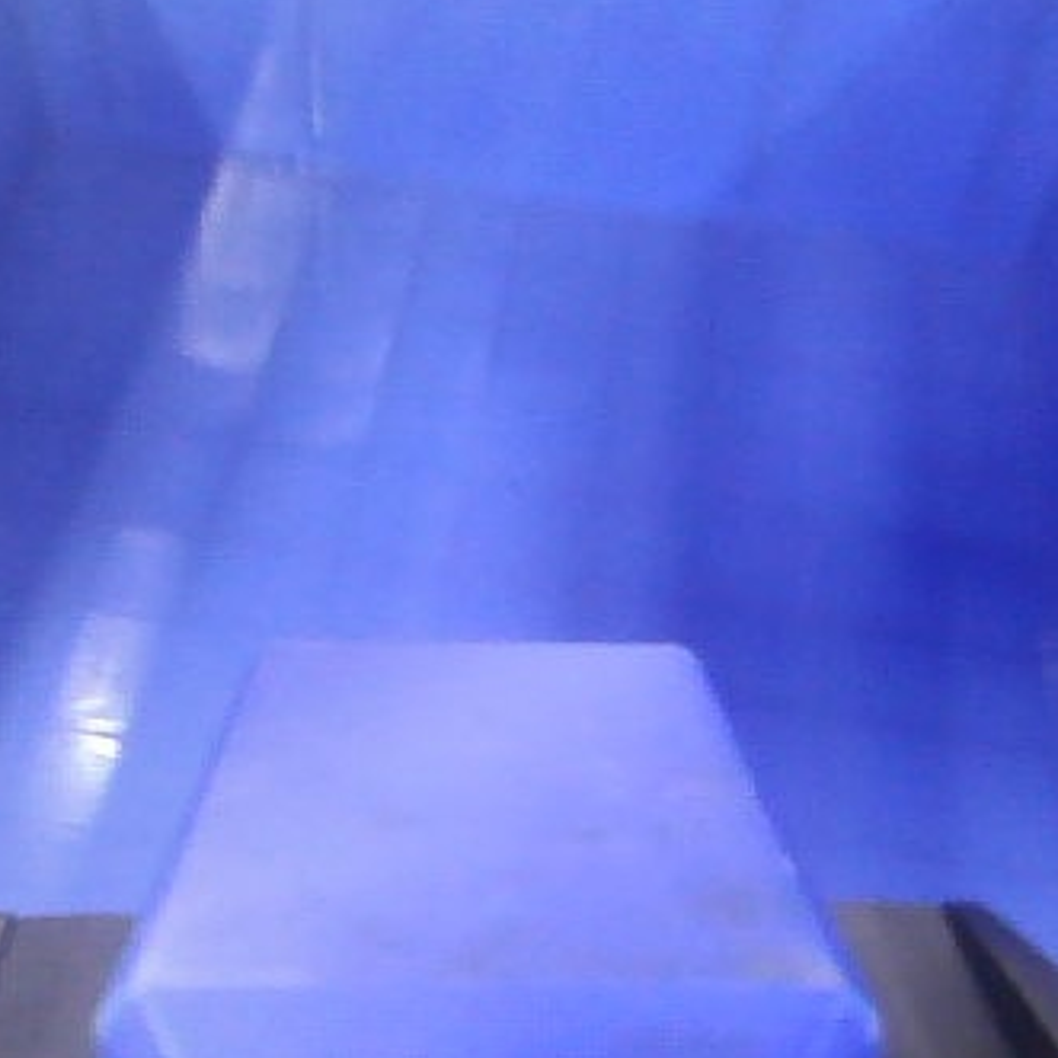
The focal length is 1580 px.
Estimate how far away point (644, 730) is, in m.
0.11
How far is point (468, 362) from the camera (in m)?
0.47
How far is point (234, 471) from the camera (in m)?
0.43
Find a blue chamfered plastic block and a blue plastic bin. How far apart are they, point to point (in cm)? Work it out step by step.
Blue chamfered plastic block: pixel (490, 1040), depth ≈ 7.9 cm
Blue plastic bin: pixel (938, 302), depth ≈ 49.4 cm
Offset across the image ≈ 18.0 cm
Depth offset = 49.4 - 7.9 = 41.5 cm
Distance = √(offset across the image² + depth offset²) = √(18.0² + 41.5²) = 45.2 cm
